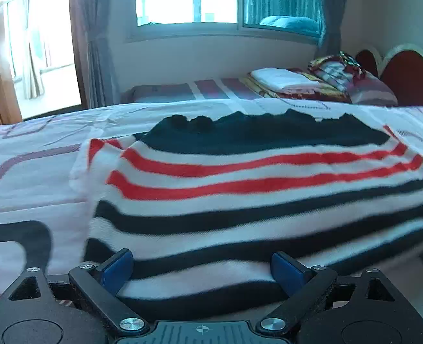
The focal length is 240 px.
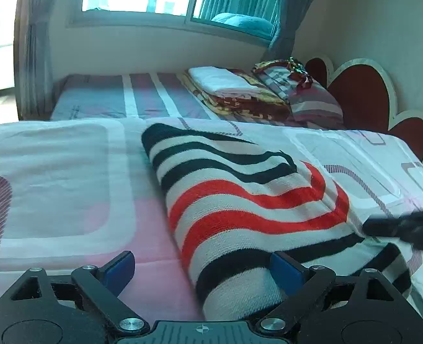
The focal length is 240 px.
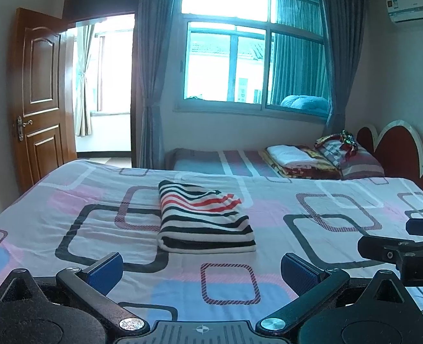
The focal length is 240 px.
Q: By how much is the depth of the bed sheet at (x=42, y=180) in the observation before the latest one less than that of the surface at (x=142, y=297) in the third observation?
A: 5.6 inches.
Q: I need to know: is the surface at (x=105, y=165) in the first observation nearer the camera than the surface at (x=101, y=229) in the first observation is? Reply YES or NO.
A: NO.
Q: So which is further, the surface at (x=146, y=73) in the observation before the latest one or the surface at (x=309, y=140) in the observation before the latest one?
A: The surface at (x=146, y=73) in the observation before the latest one.
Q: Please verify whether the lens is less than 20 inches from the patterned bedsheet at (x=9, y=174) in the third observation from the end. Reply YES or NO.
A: YES.
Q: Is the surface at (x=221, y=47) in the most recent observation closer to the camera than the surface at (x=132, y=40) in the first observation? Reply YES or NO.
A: NO.
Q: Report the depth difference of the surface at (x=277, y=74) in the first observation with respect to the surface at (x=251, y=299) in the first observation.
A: 53.7 inches.
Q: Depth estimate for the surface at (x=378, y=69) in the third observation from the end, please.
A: 65.5 inches.
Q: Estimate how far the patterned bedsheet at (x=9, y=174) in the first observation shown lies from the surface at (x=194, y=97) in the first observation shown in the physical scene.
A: 52.2 inches.
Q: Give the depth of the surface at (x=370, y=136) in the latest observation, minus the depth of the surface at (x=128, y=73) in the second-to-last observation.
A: 21.3 inches.
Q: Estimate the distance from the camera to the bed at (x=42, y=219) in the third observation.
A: 19.4 inches.
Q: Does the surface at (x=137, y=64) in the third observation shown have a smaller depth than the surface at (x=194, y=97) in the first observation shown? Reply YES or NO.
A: NO.
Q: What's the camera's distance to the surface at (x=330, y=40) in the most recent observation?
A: 76.7 inches.
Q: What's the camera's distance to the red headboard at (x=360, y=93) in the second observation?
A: 60.8 inches.
